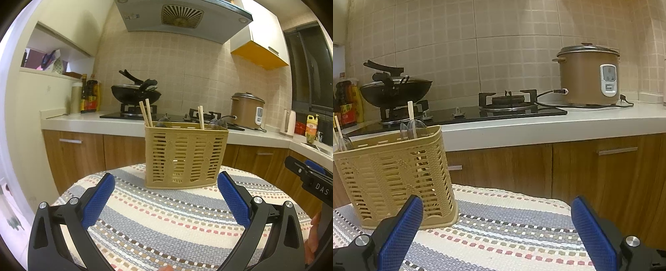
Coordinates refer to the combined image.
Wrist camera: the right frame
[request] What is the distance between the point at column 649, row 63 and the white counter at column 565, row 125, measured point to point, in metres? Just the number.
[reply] 0.916
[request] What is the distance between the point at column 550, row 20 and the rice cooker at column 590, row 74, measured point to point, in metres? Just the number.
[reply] 0.474
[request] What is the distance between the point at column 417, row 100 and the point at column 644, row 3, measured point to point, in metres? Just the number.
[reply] 1.337
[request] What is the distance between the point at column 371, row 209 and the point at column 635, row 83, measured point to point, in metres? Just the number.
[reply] 1.375
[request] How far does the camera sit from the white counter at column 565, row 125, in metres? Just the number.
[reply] 0.474
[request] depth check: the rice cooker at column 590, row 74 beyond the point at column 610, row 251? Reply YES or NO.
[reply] YES
